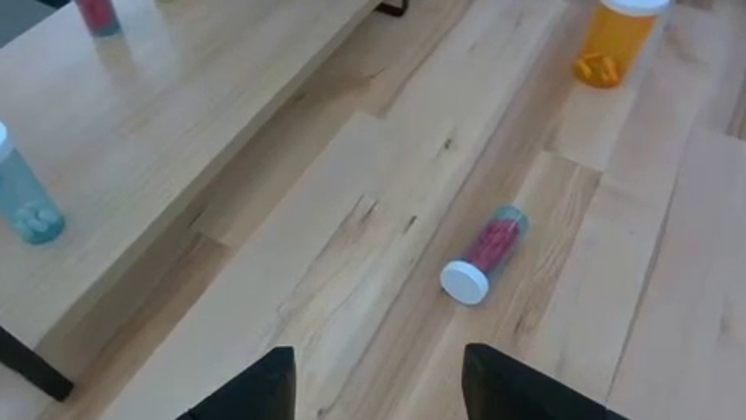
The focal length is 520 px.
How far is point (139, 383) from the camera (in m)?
0.274
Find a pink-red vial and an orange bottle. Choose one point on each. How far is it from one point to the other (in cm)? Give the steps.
Pink-red vial: at (463, 274), depth ≈ 28.2 cm
Orange bottle: at (610, 49), depth ≈ 37.9 cm
Difference across the image ≈ 21.3 cm
Depth difference = 37.9 − 28.2 = 9.7 cm
Distance = √(difference across the image² + depth difference²) = √(21.3² + 9.7²) = 23.4 cm
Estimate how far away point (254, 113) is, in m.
0.319
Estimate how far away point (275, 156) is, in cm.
36.3
